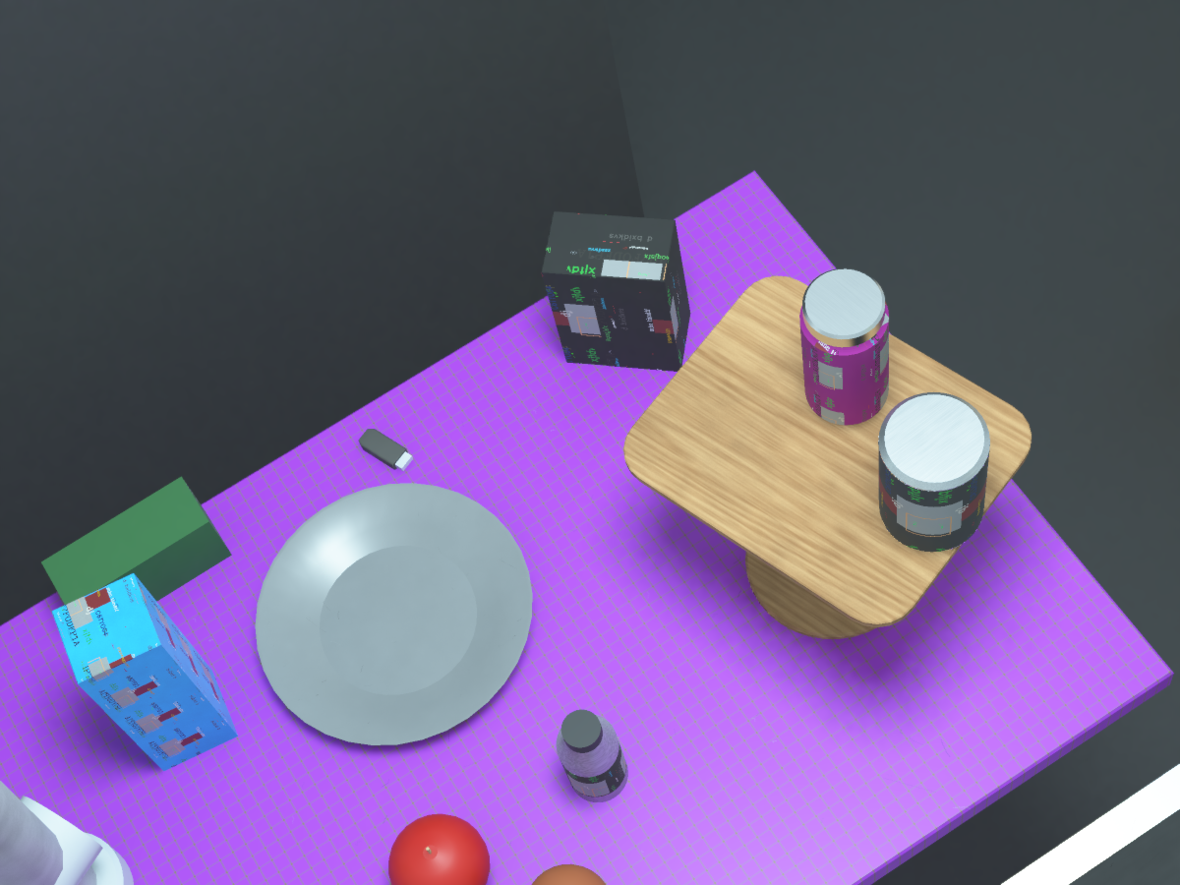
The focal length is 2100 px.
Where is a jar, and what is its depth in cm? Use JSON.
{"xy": [845, 346], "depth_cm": 143.7}
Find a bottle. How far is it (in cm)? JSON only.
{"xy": [592, 756], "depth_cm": 158.6}
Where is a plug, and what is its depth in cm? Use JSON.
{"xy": [384, 449], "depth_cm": 181.7}
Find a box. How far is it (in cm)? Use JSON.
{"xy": [144, 673], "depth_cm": 156.8}
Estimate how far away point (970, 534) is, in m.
1.481
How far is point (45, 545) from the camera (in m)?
2.279
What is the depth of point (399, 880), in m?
1.594
